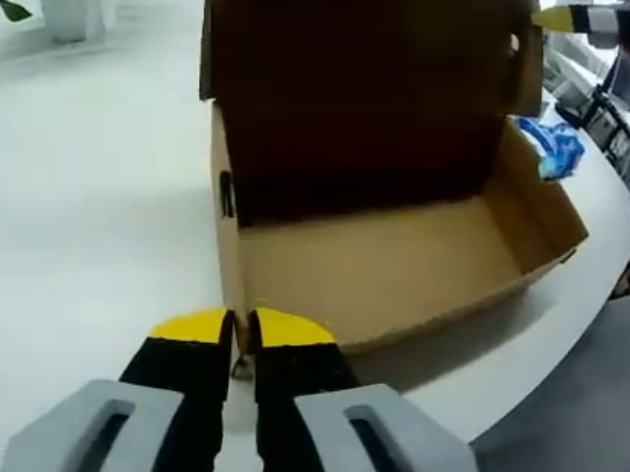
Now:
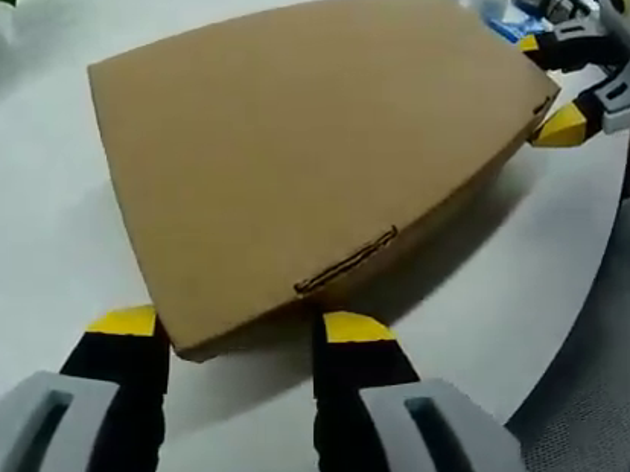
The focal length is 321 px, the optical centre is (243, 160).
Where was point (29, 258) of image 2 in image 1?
[94, 199]
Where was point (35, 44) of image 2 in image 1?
[131, 35]
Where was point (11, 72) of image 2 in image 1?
[105, 50]
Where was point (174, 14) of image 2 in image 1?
hidden
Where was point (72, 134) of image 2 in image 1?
[156, 117]
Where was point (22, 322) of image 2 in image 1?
[69, 246]
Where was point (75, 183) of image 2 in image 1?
[151, 155]
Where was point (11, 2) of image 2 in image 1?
out of view
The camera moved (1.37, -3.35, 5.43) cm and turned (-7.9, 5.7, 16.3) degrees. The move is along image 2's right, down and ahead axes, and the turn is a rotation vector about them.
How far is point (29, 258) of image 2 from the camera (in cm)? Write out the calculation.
Match in image 1: (94, 199)
Lens distortion: too large to triangulate
Depth by eye: about 18.8 cm
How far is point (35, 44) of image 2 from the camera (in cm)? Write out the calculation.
Match in image 1: (131, 35)
Lens distortion: too large to triangulate
Depth by eye: about 37.9 cm
